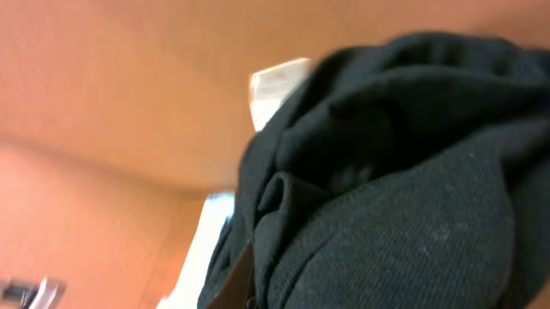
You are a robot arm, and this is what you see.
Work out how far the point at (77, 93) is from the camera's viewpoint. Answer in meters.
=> 0.420 meters
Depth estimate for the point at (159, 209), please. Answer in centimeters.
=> 94.8 centimeters
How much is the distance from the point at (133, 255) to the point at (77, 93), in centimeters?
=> 65.0 centimeters
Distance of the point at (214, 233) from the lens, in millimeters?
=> 719 millimeters
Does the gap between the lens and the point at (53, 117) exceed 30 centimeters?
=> Yep
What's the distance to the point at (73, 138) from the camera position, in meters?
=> 0.623 meters
